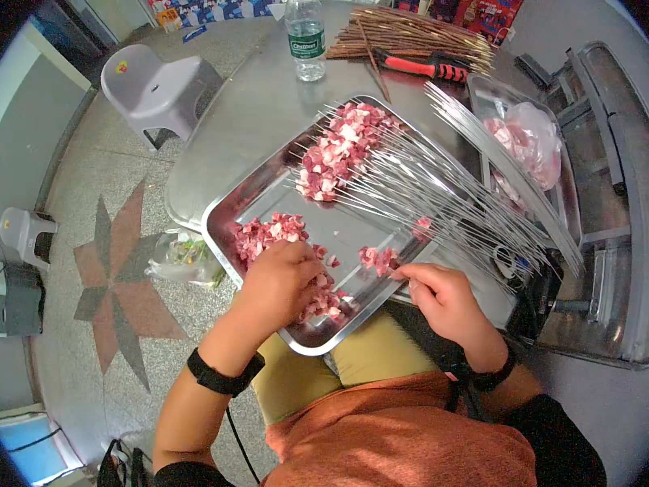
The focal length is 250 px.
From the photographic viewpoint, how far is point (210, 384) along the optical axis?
0.20 m

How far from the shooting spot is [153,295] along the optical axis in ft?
2.94

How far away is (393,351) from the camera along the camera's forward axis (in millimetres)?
386

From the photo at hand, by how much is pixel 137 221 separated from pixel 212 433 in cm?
114.0

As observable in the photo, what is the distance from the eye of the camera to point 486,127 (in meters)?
0.33

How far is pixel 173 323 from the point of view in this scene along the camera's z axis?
2.910 ft

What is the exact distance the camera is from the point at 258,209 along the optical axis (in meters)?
0.37

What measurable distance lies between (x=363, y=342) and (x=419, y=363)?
10.6 centimetres

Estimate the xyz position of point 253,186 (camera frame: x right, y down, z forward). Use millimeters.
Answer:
(-115, -92, 386)

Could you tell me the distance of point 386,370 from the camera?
0.38 metres

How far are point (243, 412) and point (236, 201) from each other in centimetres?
85.0

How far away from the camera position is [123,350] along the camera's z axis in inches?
34.15

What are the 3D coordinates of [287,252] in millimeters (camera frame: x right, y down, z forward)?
(-41, 10, 269)

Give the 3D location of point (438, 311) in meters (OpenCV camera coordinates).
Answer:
(0.116, 0.069, 0.228)

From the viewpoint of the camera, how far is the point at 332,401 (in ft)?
1.18
